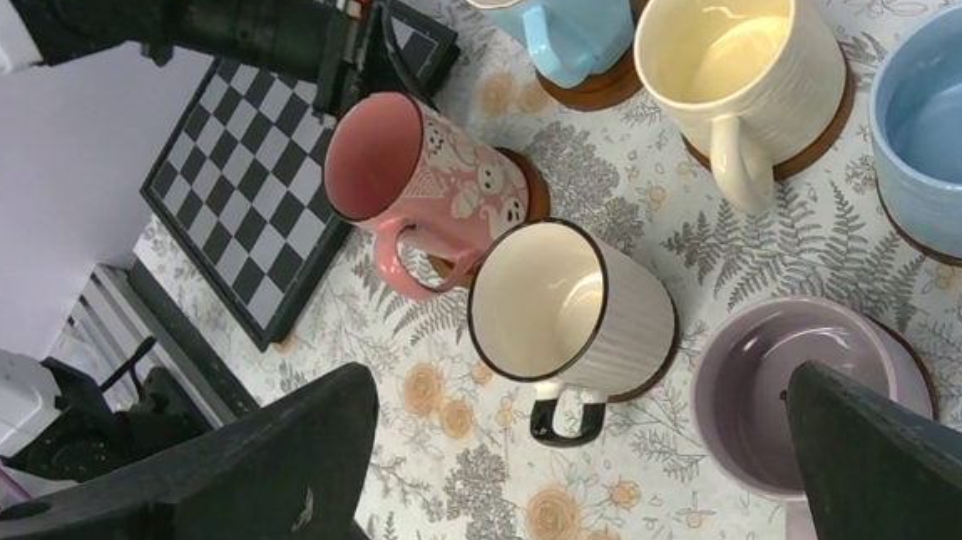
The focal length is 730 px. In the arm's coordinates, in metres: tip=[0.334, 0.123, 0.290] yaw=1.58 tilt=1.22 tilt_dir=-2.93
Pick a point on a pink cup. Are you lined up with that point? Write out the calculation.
Pink cup: at (429, 186)
Spot straight below the gripper: (853, 450)
Gap right in the image ≈ -0.205 m
Gap up in the image ≈ 0.156 m
Image right, in the arm's axes = (cos(yaw), sin(yaw)) = (cos(1.58), sin(1.58)) = (-0.009, 1.000)
Image up, in the arm's axes = (-sin(yaw), cos(yaw)) = (-1.000, -0.009)
Move = gap right × image right + gap up × image up = -0.205 × (-0.009, 1.000) + 0.156 × (-1.000, -0.009) = (-0.154, -0.206) m
New position = tip + move = (0.334, 0.123) + (-0.154, -0.206) = (0.180, -0.083) m
Length of the move = √((-0.154)² + (-0.206)²) = 0.257 m
Lined up (within 0.02 m)? 0.257 ≥ 0.02, so no
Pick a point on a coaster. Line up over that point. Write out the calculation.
Coaster: at (611, 86)
Spot straight below the gripper: (853, 450)
Gap right in the image ≈ -0.133 m
Gap up in the image ≈ 0.254 m
Image right, in the arm's axes = (cos(yaw), sin(yaw)) = (cos(1.58), sin(1.58)) = (-0.009, 1.000)
Image up, in the arm's axes = (-sin(yaw), cos(yaw)) = (-1.000, -0.009)
Move = gap right × image right + gap up × image up = -0.133 × (-0.009, 1.000) + 0.254 × (-1.000, -0.009) = (-0.253, -0.135) m
New position = tip + move = (0.334, 0.123) + (-0.253, -0.135) = (0.081, -0.012) m
Length of the move = √((-0.253)² + (-0.135)²) = 0.287 m
Lined up already (within 0.02 m)? 0.287 ≥ 0.02, so no
